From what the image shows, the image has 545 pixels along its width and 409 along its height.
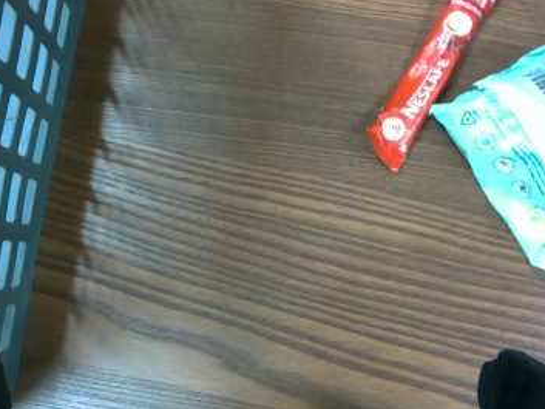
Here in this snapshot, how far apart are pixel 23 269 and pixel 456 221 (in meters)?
0.27

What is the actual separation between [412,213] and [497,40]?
0.439 ft

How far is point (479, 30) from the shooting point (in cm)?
34.8

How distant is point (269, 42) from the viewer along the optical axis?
0.35 metres

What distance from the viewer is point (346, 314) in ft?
1.07

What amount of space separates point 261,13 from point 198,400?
10.45 inches

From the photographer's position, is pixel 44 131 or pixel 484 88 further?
pixel 484 88

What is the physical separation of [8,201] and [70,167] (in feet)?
0.29

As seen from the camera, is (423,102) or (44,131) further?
(423,102)

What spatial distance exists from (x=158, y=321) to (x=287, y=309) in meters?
0.09

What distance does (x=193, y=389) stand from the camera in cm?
32.3

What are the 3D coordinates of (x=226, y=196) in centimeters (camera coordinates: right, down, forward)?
(-3.1, -0.5, 33.6)

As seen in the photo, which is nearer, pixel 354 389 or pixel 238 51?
pixel 354 389

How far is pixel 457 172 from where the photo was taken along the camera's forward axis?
1.104 feet

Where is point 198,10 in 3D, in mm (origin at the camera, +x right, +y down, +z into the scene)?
(-53, -138, 351)

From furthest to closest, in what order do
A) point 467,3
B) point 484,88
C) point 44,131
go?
point 467,3 > point 484,88 > point 44,131

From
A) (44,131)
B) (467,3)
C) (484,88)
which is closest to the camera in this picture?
(44,131)

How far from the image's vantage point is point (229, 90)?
34.4 cm

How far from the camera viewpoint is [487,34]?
34.7 cm

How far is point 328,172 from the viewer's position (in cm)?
33.7

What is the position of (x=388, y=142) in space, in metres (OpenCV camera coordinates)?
(0.075, -0.040, 0.327)

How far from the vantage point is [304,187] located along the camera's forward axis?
1.103ft

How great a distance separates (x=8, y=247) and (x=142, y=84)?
0.14 m
